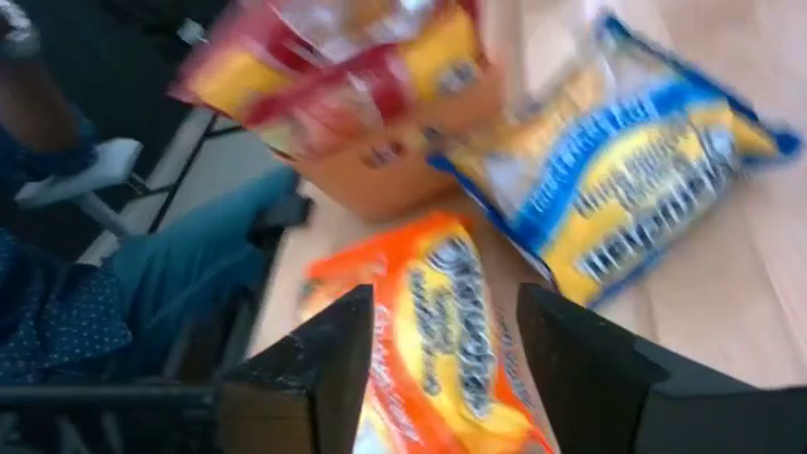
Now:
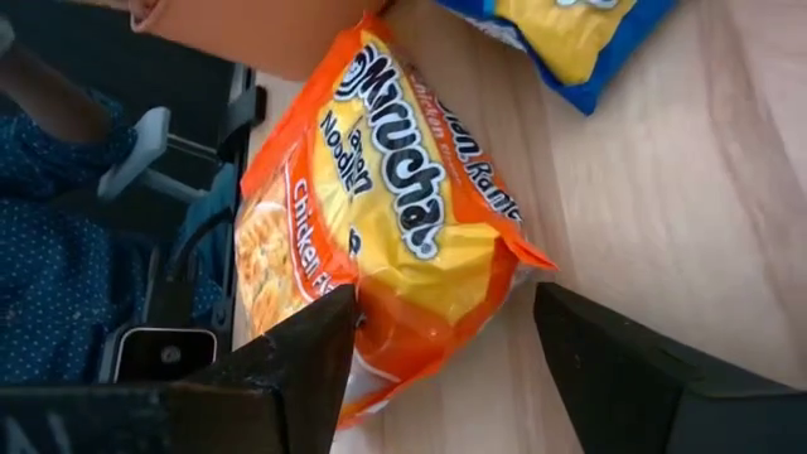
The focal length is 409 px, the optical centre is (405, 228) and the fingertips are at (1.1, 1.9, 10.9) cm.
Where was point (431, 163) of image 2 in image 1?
[491, 352]
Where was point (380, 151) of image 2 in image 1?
[462, 329]
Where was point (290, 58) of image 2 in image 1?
[367, 204]
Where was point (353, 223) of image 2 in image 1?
[437, 374]
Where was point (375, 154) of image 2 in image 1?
[459, 330]
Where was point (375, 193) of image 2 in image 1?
[454, 358]
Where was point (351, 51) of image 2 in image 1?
[442, 231]
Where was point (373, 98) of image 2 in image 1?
[462, 285]
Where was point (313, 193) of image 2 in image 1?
[393, 324]
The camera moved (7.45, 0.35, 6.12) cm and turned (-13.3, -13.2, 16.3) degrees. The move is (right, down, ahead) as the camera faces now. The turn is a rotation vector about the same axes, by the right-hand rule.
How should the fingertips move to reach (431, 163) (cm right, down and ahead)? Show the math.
Match in image 1: (491, 352)
Lens distortion: small
With the camera's turn undone = (491, 352) rotated by (13.3, 13.2, -16.3) degrees = (611, 217)
Shift in x = 611 - 431 = 180 px
Pixels from centre = 611 - 405 = 206 px
Depth = (focal length * move right - pixels from centre * move ahead) / shift = (409 * 7.45 - 206 * 6.12) / 180 = (3047.05 - 1260.72) / 180 = 1786.33 / 180 = 9.9 cm
Right of the camera = (x - centre x) * depth / focal length = (431 - 405) * 9.9 / 409 = 0.6 cm
Down from the camera = (y - centre y) * depth / focal length = (163 - 228) * 9.9 / 409 = -1.6 cm
Offset = (right, down, depth) - fingertips = (0.6, -1.6, 9.9) - (1.1, 1.9, 10.9) = (-0.5, -3.5, -1.0) cm
Between the fingers? no
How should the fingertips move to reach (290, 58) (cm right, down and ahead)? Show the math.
Match in image 1: (367, 204)
Lens distortion: small
With the camera's turn undone = (367, 204) rotated by (13.3, 13.2, -16.3) degrees = (442, 105)
Shift in x = 442 - 290 = 152 px
Pixels from centre = 442 - 405 = 37 px
Depth = (focal length * move right - pixels from centre * move ahead) / shift = (409 * 7.45 - 37 * 6.12) / 152 = (3047.05 - 226.44) / 152 = 2820.61 / 152 = 18.6 cm
Right of the camera = (x - centre x) * depth / focal length = (290 - 405) * 18.6 / 409 = -5.2 cm
Down from the camera = (y - centre y) * depth / focal length = (58 - 228) * 18.6 / 409 = -7.7 cm
Offset = (right, down, depth) - fingertips = (-5.2, -7.7, 18.6) - (1.1, 1.9, 10.9) = (-6.3, -9.6, 7.7) cm
Between the fingers? no
